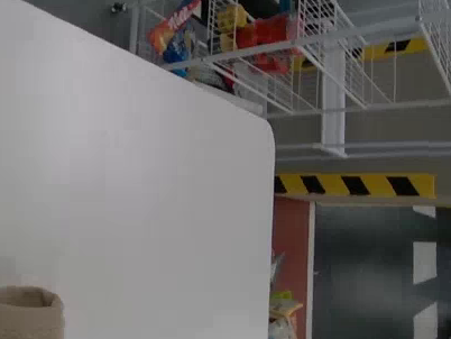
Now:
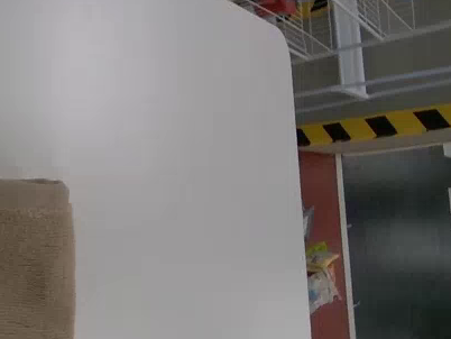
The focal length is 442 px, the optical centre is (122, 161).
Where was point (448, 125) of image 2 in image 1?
[416, 193]
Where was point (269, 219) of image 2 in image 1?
[238, 304]
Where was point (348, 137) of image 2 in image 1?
[323, 191]
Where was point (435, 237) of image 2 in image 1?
[398, 288]
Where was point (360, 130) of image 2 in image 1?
[335, 186]
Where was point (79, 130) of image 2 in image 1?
[75, 235]
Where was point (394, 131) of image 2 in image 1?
[366, 192]
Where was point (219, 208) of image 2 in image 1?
[193, 297]
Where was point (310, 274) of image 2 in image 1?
[272, 321]
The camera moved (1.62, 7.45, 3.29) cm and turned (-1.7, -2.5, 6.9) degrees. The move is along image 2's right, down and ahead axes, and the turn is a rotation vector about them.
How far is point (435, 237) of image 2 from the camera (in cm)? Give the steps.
Same point in image 1: (398, 288)
Lens distortion: too large to triangulate
Estimated depth ≈ 470.5 cm
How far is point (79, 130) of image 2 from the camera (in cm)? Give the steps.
Same point in image 1: (75, 235)
Lens distortion: small
With the camera's turn undone = (75, 235) rotated by (1.7, 2.5, -6.9) degrees = (103, 225)
Parallax in y = 225 - 130 = 95 px
Pixels from centre = 225 - 161 = 64 px
Depth = (focal length * move down - pixels from centre * move ahead) / parallax = (442 * 7.45 - 64 * 3.29) / 95 = (3292.9 - 210.56) / 95 = 3082.34 / 95 = 32.4 cm
